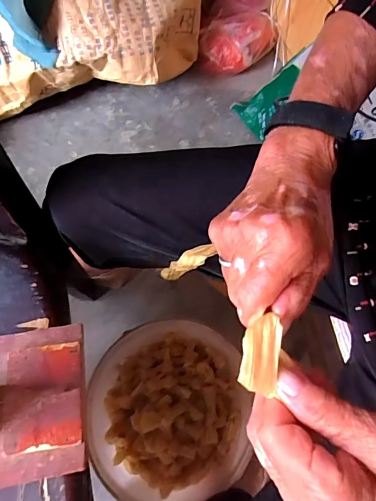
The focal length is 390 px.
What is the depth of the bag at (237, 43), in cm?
108.9
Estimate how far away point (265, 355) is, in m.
0.210
